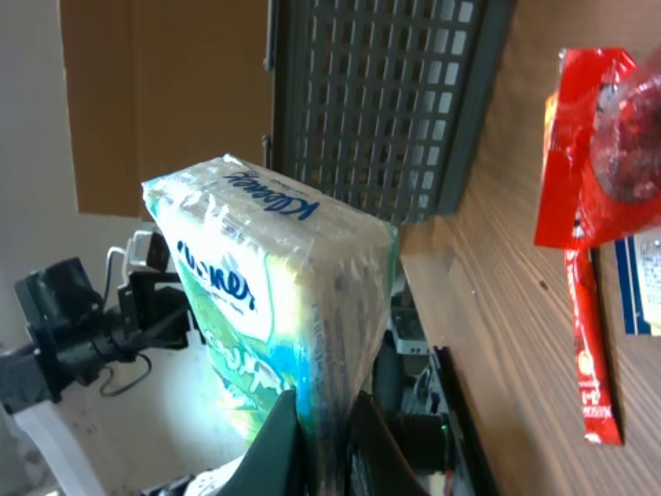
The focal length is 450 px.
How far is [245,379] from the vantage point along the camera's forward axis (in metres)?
0.10

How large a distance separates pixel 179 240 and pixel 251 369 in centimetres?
3.3

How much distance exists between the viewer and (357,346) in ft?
0.26

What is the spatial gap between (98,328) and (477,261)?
17.50 inches

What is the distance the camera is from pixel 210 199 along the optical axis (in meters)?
0.09

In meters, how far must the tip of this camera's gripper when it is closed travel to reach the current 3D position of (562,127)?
0.24

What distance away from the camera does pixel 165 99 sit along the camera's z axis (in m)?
0.90

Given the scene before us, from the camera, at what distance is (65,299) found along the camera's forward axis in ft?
1.56

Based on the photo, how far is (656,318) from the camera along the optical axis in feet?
0.78

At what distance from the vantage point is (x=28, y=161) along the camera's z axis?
258.0 centimetres

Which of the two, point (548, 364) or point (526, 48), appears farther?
point (526, 48)

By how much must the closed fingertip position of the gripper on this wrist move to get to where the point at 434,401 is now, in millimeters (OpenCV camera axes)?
(135, 163, 479)

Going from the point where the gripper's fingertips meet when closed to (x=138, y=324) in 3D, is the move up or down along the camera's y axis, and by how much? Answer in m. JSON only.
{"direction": "down", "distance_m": 0.039}

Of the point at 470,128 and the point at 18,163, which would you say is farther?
the point at 18,163

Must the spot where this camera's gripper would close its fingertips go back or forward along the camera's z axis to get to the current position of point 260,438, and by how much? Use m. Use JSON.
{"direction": "back", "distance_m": 0.025}

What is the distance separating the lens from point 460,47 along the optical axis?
54.2cm

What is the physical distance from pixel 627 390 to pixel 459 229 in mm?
369

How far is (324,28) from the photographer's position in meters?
0.52

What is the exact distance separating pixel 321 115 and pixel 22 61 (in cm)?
258.7

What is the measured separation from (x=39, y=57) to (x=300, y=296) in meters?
2.97

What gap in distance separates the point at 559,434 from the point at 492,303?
171 mm

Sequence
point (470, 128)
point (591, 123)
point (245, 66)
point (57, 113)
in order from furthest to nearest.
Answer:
1. point (57, 113)
2. point (245, 66)
3. point (470, 128)
4. point (591, 123)

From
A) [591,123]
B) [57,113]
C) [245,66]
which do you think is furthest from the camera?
[57,113]

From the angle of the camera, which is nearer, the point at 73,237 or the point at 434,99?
the point at 434,99

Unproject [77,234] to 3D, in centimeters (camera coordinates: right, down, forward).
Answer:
(-157.7, -8.1, 275.9)

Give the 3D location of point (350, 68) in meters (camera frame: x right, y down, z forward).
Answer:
(0.024, -0.218, 0.540)

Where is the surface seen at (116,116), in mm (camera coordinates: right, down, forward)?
(-440, -271, 910)
